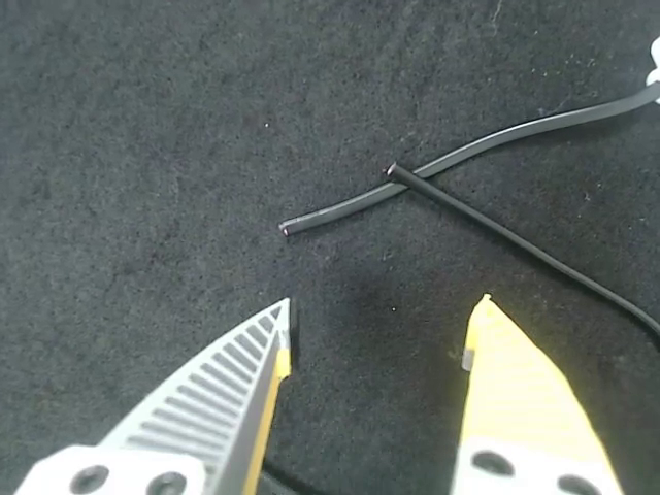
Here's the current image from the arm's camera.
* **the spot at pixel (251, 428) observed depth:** 9.3 centimeters.
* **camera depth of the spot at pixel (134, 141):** 14.7 centimeters.
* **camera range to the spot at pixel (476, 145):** 15.3 centimeters.
